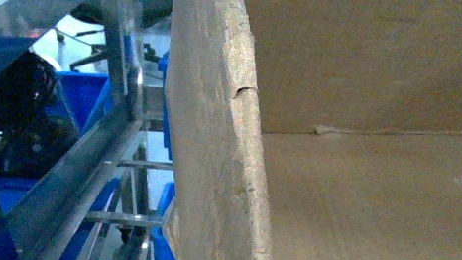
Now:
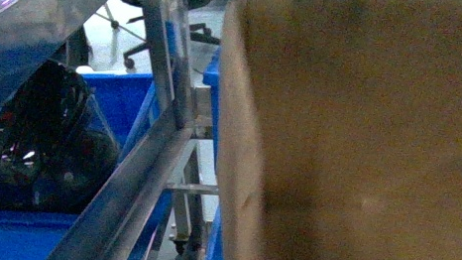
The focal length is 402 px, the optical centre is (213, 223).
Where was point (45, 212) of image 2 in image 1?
[13, 177]
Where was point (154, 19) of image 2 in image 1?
[114, 26]
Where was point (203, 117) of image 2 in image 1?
[152, 112]
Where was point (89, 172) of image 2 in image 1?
[52, 148]
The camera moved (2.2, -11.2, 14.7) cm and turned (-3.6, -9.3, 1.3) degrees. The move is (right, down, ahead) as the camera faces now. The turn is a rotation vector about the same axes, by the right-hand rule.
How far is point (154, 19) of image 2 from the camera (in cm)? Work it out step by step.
In image 1: (114, 26)
Lens distortion: small
Without the rotation = (114, 26) rotated by (3.6, 9.3, -1.3) degrees = (174, 1)
Shift in x = 174 - 154 = 20 px
Pixels from centre = 174 - 213 = -39 px
Depth = (focal length · move right - pixels from centre · move ahead) / shift = (402 · 2.2 - (-39) · 14.7) / 20 = (884.4 - (-573.3)) / 20 = 1457.7 / 20 = 72.9 cm
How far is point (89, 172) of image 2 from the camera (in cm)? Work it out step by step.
In image 1: (52, 148)
Lens distortion: small
Without the rotation = (52, 148) rotated by (3.6, 9.3, -1.3) degrees = (120, 129)
Shift in y = 129 - 172 = -43 px
Pixels from centre = 129 - 223 = -94 px
Depth = (focal length · move down - pixels from centre · move ahead) / shift = (402 · (-11.2) - (-94) · 14.7) / (-43) = (-4502.4 - (-1381.8)) / (-43) = -3120.6 / (-43) = 72.6 cm
